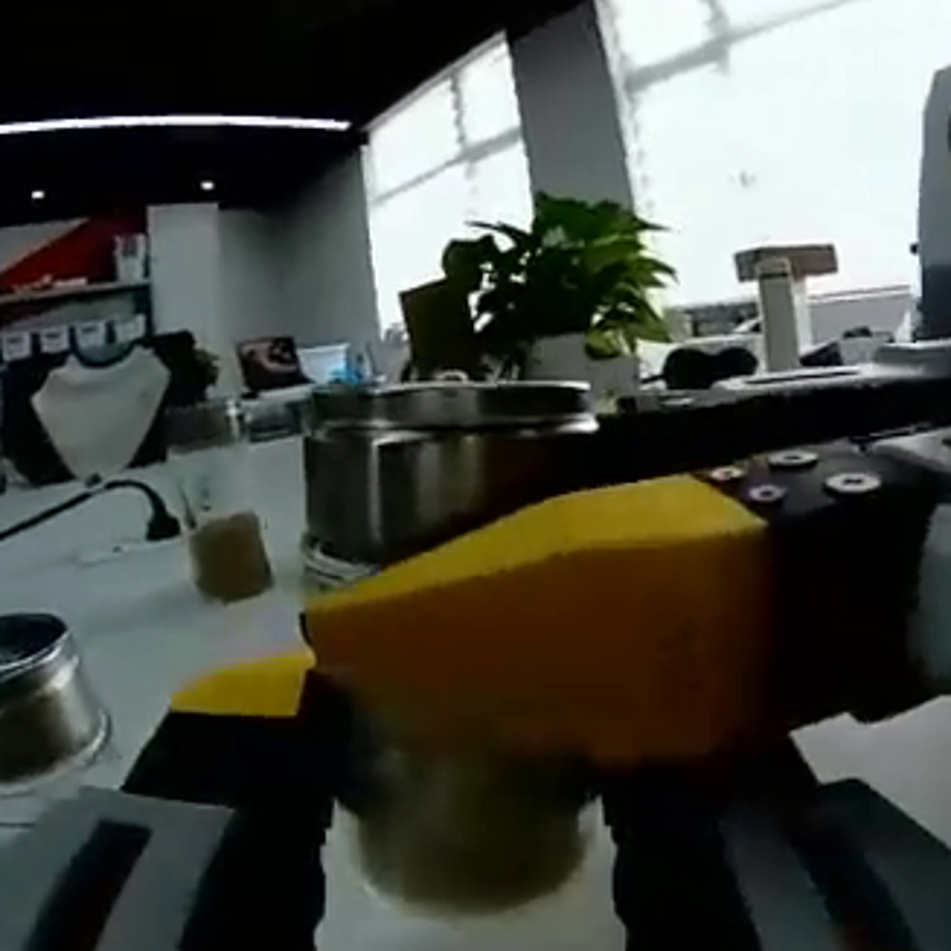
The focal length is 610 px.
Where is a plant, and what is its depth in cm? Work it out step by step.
Position in the image: (571, 274)
Edges: (465, 294), (657, 260)
Size in the image = sqrt((657 - 465)**2 + (294 - 260)**2) = 195 px
True size ~ 31.7 cm
Depth = focal length * true size / size in the image = 610 * 31.7 / 195 = 99.2 cm
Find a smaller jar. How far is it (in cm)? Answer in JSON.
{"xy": [207, 446], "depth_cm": 33.6}
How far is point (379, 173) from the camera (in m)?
4.260
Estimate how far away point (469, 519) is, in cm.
7.6
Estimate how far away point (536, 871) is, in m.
0.078
